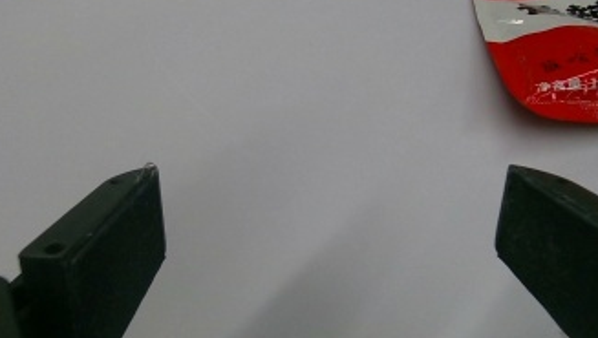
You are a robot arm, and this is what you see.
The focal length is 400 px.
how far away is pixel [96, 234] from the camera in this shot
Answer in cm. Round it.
7 centimeters
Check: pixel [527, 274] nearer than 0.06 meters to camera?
no
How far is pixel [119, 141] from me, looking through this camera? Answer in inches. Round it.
8 inches
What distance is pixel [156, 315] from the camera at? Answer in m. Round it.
0.15 meters
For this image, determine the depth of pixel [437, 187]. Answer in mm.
175 millimeters
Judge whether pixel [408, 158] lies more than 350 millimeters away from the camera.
no
